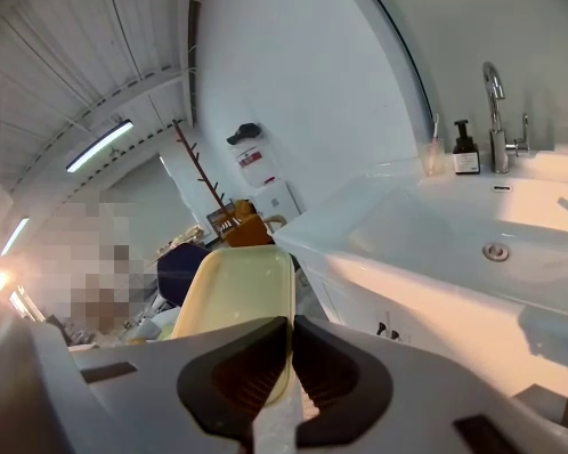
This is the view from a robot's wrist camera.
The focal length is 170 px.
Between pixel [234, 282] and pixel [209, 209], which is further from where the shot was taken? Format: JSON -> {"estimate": "pixel [209, 209]"}
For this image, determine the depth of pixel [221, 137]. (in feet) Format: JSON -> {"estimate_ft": 7.9}
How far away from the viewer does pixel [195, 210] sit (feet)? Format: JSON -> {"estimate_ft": 12.5}
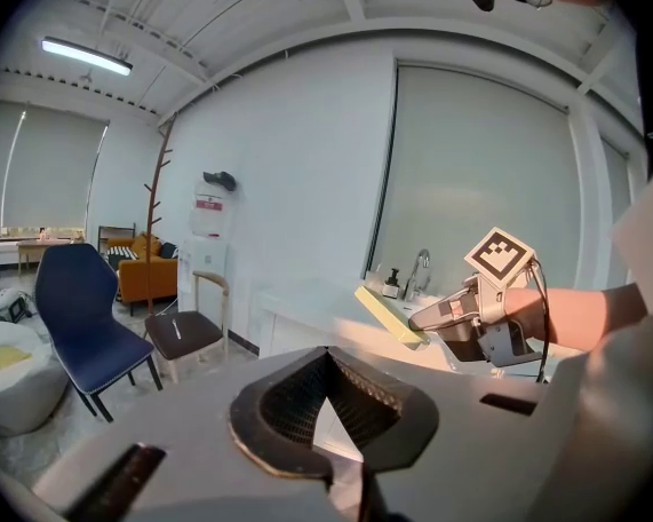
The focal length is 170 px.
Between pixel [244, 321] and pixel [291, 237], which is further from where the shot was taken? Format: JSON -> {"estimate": "pixel [244, 321]"}
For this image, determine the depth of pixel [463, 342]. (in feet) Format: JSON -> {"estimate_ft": 0.7}
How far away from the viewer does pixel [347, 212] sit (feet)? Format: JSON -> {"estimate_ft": 3.1}
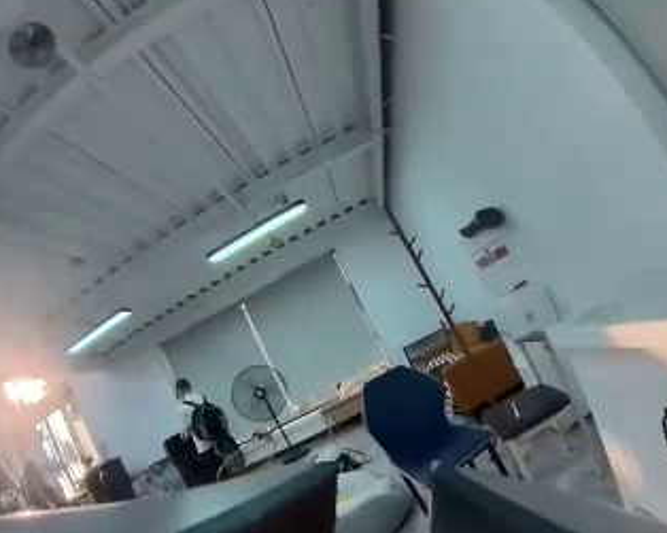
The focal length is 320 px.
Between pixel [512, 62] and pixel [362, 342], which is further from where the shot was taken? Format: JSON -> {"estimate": "pixel [362, 342]"}
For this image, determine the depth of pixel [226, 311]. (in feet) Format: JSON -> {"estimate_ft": 14.6}
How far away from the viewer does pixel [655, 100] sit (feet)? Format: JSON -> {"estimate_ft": 2.1}
